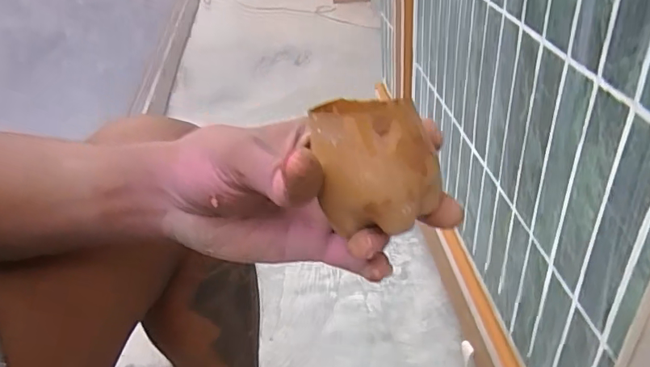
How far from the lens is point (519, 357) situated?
589 mm

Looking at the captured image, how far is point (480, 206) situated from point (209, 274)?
38.9 centimetres

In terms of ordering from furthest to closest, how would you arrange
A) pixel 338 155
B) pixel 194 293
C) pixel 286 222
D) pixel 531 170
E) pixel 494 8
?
pixel 494 8
pixel 531 170
pixel 194 293
pixel 286 222
pixel 338 155

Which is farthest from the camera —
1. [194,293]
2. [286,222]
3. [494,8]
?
[494,8]

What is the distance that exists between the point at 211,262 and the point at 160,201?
18.6 centimetres

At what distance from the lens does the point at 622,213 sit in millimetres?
363

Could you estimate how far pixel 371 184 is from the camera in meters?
0.207

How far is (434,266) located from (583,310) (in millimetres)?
576

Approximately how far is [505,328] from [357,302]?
361mm

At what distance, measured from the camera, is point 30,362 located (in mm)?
397

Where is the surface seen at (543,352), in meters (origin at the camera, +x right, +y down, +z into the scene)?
(0.247, 0.192, 0.542)

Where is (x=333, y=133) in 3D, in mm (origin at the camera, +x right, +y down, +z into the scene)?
(4, -21, 208)

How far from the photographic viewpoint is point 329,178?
21.5 cm

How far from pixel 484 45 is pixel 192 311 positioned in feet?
1.552

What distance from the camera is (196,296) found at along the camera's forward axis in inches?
18.07

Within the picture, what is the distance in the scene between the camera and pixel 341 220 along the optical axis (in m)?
0.222

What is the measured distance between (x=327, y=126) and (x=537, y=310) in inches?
17.15

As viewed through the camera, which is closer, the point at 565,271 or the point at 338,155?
the point at 338,155

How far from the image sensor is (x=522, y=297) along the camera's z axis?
0.583 meters

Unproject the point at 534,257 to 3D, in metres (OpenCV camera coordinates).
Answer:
(0.229, 0.081, 0.526)

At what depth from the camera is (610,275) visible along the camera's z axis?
38.8 cm

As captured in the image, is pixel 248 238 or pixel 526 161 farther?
pixel 526 161

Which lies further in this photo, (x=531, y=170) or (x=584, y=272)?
(x=531, y=170)
